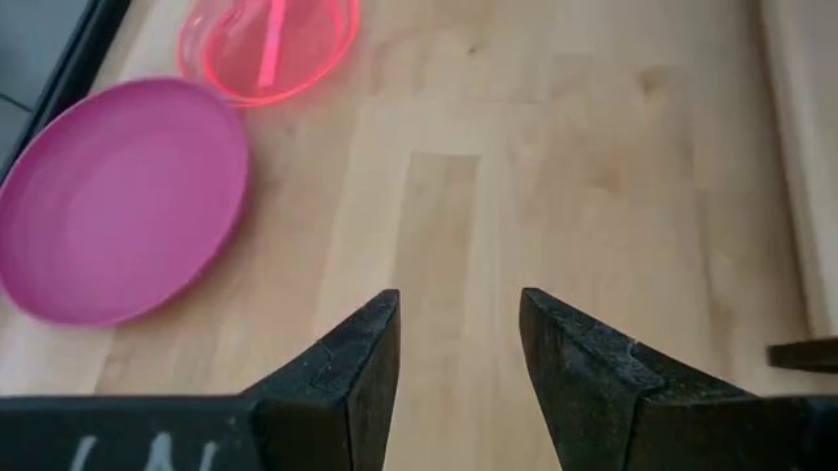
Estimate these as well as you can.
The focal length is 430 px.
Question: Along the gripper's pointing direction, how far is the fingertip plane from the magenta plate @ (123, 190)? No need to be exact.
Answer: 22 centimeters.

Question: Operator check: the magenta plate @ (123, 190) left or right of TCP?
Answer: Left.

